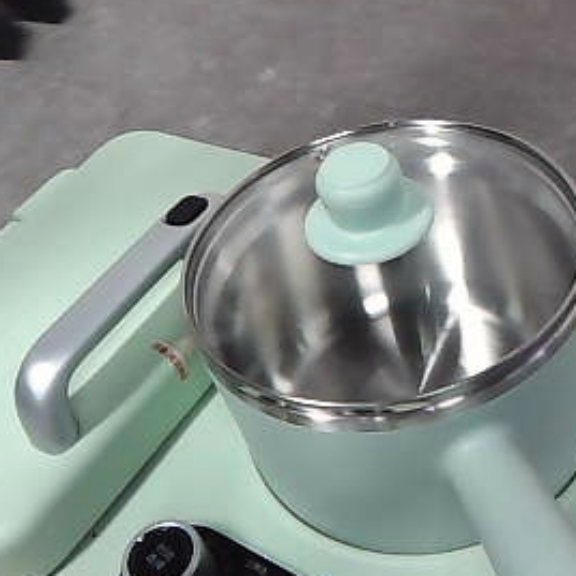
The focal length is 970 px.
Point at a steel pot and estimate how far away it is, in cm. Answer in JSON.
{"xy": [360, 248], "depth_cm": 34.6}
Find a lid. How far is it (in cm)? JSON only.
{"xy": [398, 269], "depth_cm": 37.0}
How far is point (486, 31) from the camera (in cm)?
74.7
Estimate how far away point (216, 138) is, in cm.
72.8
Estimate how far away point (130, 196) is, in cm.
53.9
